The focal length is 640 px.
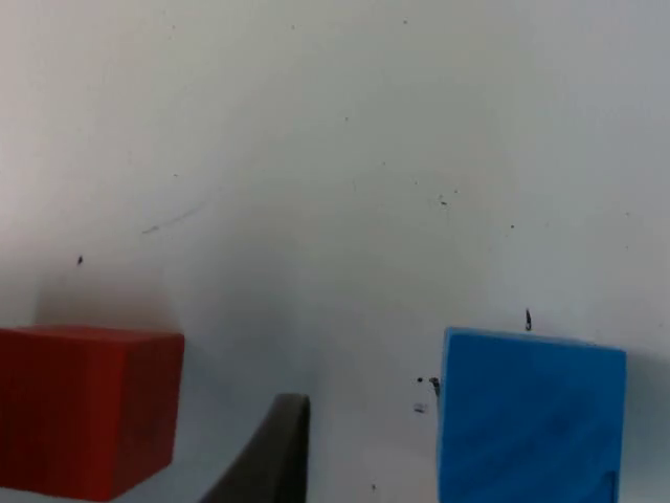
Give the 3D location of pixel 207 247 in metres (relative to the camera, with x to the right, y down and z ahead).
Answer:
(-0.050, -0.009, 0.255)

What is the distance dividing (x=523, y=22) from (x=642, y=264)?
0.10 m

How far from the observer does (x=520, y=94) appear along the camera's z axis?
0.799 feet

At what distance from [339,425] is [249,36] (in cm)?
16.0

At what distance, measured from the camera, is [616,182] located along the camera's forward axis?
0.23 meters

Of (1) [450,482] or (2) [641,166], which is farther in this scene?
(2) [641,166]

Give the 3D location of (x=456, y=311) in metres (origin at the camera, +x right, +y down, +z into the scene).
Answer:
(0.046, 0.016, 0.239)

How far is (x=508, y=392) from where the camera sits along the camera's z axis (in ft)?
0.61

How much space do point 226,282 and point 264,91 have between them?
0.08m

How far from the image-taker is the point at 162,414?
23.2 centimetres

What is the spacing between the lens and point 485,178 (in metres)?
0.24

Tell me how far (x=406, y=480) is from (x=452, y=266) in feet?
0.27

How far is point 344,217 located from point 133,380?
98 millimetres

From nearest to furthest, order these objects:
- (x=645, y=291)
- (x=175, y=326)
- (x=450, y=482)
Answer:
(x=450, y=482), (x=645, y=291), (x=175, y=326)

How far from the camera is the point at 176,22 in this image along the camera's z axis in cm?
26.7

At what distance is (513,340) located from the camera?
0.19m

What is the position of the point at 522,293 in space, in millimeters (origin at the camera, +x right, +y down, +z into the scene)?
(70, 9, 236)

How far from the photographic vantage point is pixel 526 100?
24.3 cm

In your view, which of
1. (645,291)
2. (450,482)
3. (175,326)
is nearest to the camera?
(450,482)

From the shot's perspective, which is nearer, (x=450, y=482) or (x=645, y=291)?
(x=450, y=482)

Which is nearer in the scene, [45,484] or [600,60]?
[45,484]

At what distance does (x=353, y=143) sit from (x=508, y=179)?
61 millimetres

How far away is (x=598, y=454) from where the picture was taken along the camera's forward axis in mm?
180
